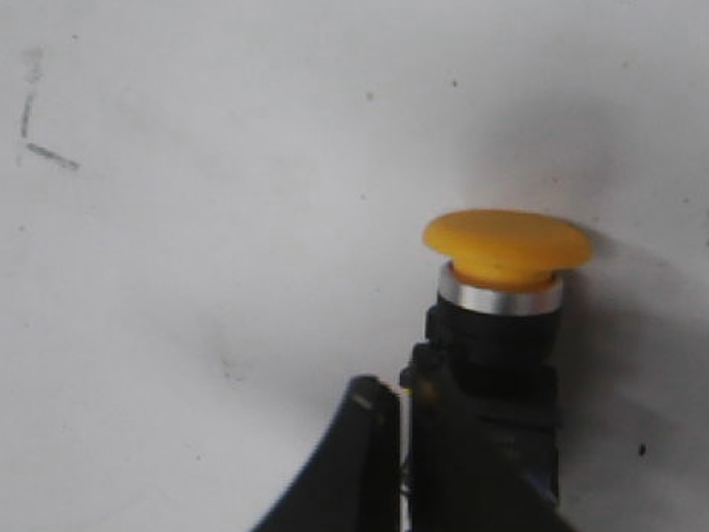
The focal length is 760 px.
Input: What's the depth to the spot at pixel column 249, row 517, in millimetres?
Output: ~225mm
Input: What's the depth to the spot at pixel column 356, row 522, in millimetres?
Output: ~78mm
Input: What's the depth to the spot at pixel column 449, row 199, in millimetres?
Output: ~195mm
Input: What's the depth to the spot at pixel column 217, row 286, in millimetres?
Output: ~214mm
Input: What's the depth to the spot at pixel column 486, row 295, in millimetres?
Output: ~169mm
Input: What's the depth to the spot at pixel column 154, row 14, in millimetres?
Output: ~203mm
